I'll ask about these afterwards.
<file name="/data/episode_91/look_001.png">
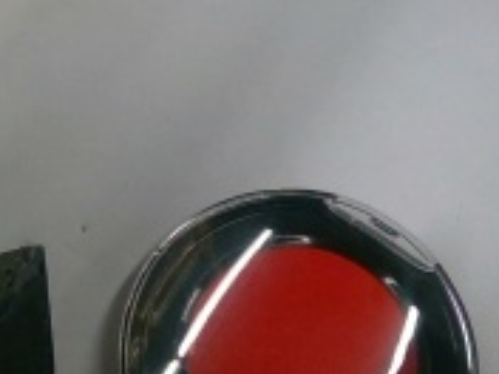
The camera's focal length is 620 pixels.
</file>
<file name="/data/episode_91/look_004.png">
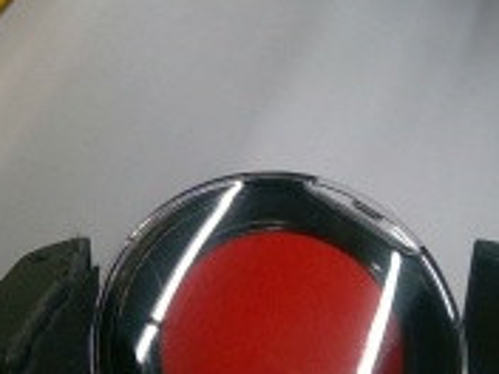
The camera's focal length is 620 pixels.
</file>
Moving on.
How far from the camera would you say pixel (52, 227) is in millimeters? 209 mm
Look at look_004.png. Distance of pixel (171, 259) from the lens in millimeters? 88 mm
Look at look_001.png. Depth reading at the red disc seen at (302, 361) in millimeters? 106 mm
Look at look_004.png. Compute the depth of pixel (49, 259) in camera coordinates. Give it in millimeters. 91 mm
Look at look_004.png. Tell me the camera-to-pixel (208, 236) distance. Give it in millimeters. 90 mm
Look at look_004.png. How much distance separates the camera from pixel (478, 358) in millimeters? 96 mm
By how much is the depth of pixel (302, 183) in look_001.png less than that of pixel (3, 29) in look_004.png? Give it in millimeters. 124 mm
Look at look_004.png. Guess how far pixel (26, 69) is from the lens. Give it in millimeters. 248 mm
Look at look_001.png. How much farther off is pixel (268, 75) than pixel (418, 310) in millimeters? 37 mm
